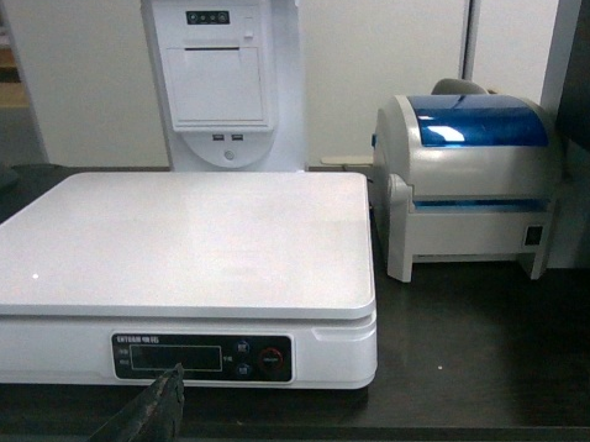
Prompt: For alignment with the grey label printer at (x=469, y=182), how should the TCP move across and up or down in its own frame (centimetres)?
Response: In the gripper's frame, pointing the fingers straight at the grey label printer at (x=469, y=182) calls for a shift of 11.5 centimetres right and 9.8 centimetres down.

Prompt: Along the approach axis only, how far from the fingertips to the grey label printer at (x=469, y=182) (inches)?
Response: To be level with the grey label printer at (x=469, y=182), the gripper must still advance 15.4 inches.

